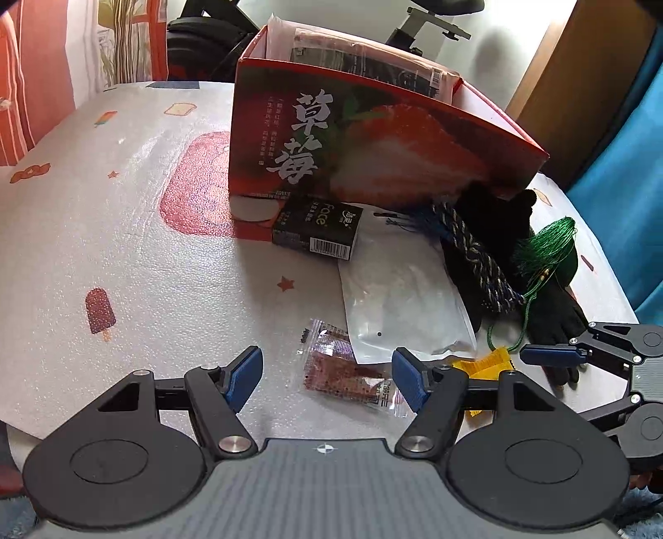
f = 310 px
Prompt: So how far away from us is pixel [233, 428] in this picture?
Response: 6.5 centimeters

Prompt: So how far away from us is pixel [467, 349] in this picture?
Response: 21.9 centimeters

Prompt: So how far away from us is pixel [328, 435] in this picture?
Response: 17.0 centimeters

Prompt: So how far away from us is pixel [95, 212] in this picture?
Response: 22.0 centimeters

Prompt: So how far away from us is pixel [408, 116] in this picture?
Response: 21.5 centimeters

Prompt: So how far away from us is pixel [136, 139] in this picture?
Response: 29.6 centimeters

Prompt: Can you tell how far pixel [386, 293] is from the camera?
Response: 23.7 centimeters

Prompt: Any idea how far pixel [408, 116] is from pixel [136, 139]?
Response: 30.7 centimeters

